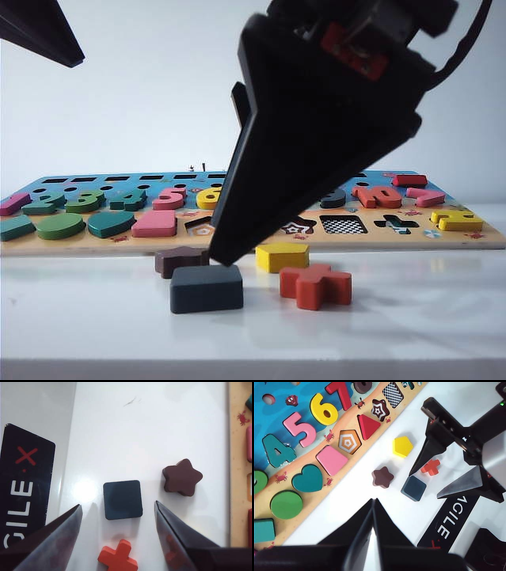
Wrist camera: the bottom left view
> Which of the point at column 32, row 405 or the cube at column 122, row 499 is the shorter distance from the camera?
the cube at column 122, row 499
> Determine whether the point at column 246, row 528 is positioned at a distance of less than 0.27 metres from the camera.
yes
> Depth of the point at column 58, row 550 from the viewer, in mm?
87 millimetres
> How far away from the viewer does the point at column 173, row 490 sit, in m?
0.155 metres
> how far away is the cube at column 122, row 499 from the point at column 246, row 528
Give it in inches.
4.2 inches
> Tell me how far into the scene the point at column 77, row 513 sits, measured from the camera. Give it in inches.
4.4 inches
